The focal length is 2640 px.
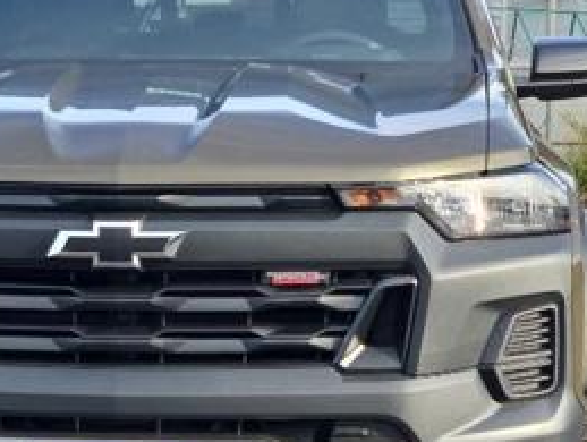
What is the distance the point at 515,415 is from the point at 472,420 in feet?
0.39

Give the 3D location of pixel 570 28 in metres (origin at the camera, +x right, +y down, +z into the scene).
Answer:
(4.46, -3.11, 43.09)

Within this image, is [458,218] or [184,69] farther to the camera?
[184,69]

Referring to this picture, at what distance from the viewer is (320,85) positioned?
6.35m

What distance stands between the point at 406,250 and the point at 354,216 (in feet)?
0.43

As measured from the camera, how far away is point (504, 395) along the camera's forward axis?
5.62 meters

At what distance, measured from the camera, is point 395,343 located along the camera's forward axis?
5536 mm

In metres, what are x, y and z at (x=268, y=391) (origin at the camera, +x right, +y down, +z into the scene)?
(-0.05, 0.35, 5.43)

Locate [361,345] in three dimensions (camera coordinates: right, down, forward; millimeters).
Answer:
(142, 260, 5525)

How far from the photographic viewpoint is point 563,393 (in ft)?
18.7

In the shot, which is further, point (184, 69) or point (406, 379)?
point (184, 69)

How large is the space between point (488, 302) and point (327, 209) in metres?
0.39

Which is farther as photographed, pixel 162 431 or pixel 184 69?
pixel 184 69

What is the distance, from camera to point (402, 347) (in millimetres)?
5517

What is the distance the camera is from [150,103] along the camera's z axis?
599 cm

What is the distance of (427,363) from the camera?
550cm

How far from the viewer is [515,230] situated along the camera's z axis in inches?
224

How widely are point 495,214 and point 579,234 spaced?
27 centimetres

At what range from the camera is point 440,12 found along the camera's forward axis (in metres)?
7.10

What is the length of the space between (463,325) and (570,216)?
0.43m

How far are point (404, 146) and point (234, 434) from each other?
0.72 metres
